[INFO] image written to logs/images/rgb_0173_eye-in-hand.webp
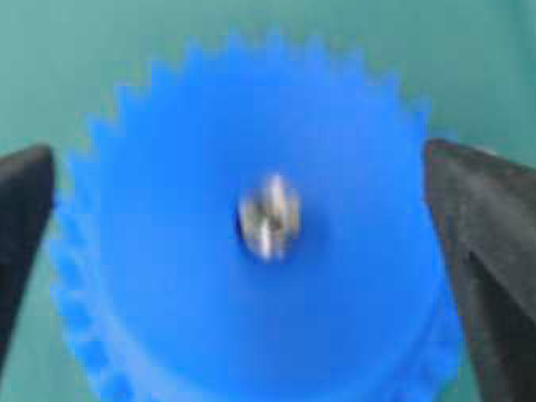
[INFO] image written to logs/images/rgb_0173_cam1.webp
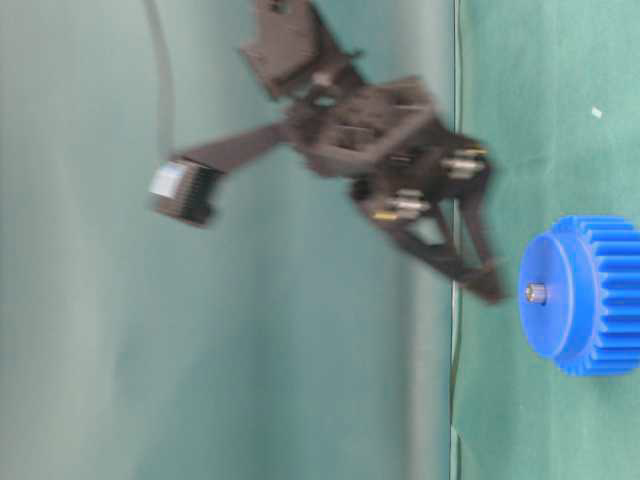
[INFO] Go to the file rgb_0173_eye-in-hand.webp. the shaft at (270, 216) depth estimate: 20cm
